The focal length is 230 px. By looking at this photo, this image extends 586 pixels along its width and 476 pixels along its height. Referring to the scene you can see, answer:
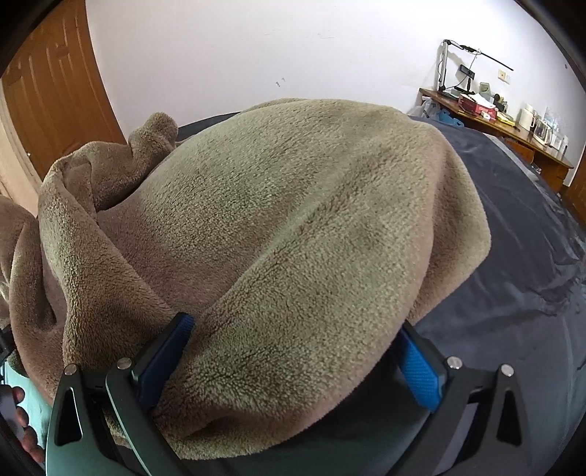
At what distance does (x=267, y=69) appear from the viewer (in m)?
1.037

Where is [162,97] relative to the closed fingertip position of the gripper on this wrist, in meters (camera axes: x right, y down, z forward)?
(-0.885, -1.128, 0.989)

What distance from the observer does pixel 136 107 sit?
1138 millimetres

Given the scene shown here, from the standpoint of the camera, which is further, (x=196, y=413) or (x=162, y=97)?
(x=162, y=97)

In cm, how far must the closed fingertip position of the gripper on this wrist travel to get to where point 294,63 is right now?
146.9

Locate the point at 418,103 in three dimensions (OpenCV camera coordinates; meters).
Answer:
(0.895, -1.034, 1.116)

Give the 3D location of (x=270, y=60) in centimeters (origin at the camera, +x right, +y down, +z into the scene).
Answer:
(-10.9, -116.2, 99.1)

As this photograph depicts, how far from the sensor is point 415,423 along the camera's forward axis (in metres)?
0.072

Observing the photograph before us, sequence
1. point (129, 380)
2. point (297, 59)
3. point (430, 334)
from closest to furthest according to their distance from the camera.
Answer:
point (129, 380) → point (430, 334) → point (297, 59)

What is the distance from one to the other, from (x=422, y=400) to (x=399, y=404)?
0.079 feet

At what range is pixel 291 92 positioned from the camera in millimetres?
1160

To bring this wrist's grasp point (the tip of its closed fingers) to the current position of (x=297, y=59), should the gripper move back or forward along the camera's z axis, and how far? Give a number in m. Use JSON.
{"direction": "forward", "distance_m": 0.852}

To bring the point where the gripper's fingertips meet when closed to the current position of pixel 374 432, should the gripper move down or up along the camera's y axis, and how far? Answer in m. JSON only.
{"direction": "down", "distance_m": 0.047}

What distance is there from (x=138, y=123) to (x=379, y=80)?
174.9 cm

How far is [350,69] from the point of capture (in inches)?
39.57

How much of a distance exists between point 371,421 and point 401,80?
1.668 meters

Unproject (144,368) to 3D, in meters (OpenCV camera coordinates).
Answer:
(-0.052, 0.041, 0.061)

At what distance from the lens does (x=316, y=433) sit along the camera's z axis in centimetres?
7.9

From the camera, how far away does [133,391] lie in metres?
0.049

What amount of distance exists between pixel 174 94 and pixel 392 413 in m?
1.765

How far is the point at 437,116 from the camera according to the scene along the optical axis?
1.013m

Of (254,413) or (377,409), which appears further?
(377,409)

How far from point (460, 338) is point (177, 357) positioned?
5.70 inches

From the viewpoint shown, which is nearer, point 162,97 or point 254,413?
point 254,413

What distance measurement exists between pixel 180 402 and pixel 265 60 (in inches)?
60.37

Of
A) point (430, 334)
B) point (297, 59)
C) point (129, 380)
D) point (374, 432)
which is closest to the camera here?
point (129, 380)

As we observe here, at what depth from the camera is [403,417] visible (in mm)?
76
